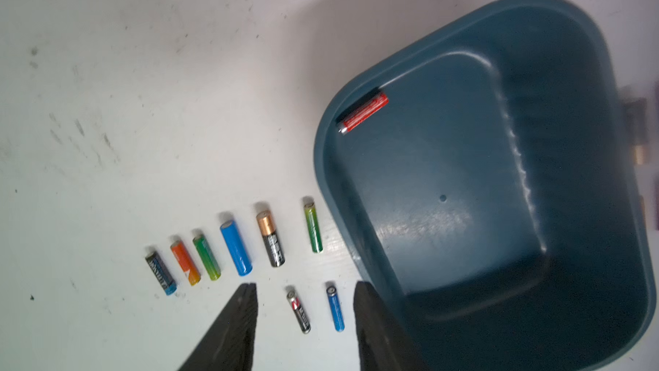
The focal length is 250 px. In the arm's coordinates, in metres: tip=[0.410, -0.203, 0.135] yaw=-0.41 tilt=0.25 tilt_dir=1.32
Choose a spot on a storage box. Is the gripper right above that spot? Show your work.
Storage box: at (454, 166)
Going straight down, the gripper lands at: (315, 183)
Error right in the image ~ 0.118 m
Error up in the image ~ 0.015 m
Image right, in the arm's axes = (cos(yaw), sin(yaw)) = (cos(-0.41), sin(-0.41)) = (0.917, -0.399)
Image up, in the arm's axes = (-sin(yaw), cos(yaw)) = (0.399, 0.917)
Move = error right * image right + error up * image up = 0.118 * (0.917, -0.399) + 0.015 * (0.399, 0.917) = (0.114, -0.033) m
New position = tip + move = (0.410, -0.203) + (0.114, -0.033) = (0.524, -0.236) m
Distance to move = sqrt(0.114**2 + (-0.033)**2) = 0.119 m
Lined up (within 0.02 m)? 0.119 >= 0.02, so no
